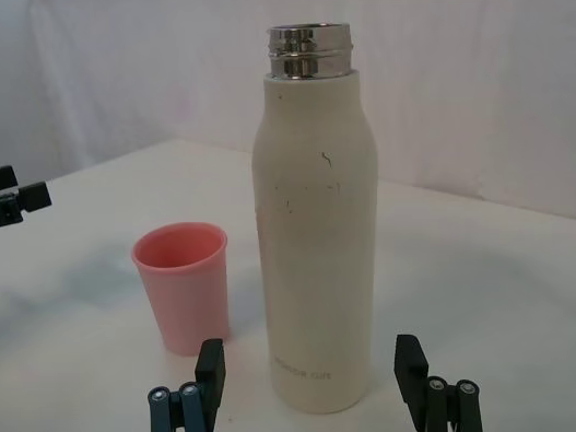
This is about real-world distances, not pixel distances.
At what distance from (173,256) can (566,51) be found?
418 millimetres

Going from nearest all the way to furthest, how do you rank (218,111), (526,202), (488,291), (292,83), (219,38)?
(292,83) < (488,291) < (526,202) < (219,38) < (218,111)

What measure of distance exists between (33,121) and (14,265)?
0.645m

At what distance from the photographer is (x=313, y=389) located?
0.268 meters

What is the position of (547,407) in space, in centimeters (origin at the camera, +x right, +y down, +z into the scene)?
(16.2, 12.0, 26.6)

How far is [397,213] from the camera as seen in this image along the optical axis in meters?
0.521

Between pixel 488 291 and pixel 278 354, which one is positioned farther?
pixel 488 291

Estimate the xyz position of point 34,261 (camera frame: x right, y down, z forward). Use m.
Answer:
(-0.275, 0.050, 0.467)

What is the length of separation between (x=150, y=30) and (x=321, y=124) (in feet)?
2.148

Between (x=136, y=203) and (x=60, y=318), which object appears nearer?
(x=60, y=318)

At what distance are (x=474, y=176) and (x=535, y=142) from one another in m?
0.079

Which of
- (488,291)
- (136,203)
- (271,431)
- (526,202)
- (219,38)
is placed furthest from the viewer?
(219,38)

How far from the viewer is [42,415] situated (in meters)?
0.284

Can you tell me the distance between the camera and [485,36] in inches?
17.71

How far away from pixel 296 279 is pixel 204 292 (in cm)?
8.7

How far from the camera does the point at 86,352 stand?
13.17 inches

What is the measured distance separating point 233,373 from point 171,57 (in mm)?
606

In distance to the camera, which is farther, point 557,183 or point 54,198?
point 54,198

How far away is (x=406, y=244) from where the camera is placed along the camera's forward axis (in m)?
0.455

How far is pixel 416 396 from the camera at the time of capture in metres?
0.149

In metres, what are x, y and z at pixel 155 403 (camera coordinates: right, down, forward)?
(-0.044, 0.063, 0.145)

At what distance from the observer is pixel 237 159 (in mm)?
733

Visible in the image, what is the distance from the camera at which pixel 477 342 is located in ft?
1.049
